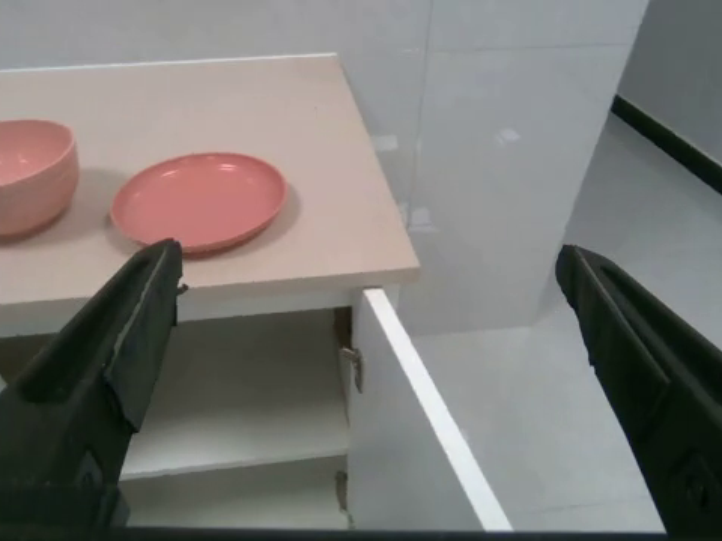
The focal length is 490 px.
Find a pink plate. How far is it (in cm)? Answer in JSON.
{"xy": [203, 200], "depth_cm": 52.1}
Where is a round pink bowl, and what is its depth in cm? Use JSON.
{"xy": [5, 157], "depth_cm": 51.4}
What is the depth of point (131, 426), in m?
0.09
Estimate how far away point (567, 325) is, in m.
1.35
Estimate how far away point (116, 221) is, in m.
0.46
